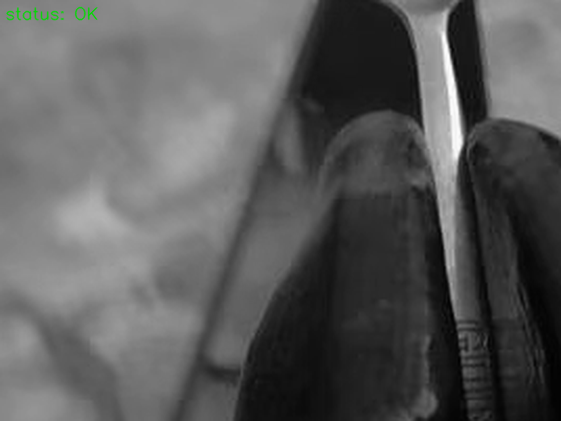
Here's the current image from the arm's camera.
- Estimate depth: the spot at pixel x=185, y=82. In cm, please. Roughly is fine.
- About 44 cm from the camera.
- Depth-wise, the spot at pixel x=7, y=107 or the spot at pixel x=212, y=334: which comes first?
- The spot at pixel x=212, y=334 is closest.
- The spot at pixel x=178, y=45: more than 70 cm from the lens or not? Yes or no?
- No.
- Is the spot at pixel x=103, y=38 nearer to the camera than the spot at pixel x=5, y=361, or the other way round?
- That would be the spot at pixel x=5, y=361.
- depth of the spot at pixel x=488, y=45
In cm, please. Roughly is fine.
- 44 cm, roughly.
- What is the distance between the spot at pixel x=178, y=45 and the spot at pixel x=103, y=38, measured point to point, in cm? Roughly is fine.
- Straight line: 5 cm.
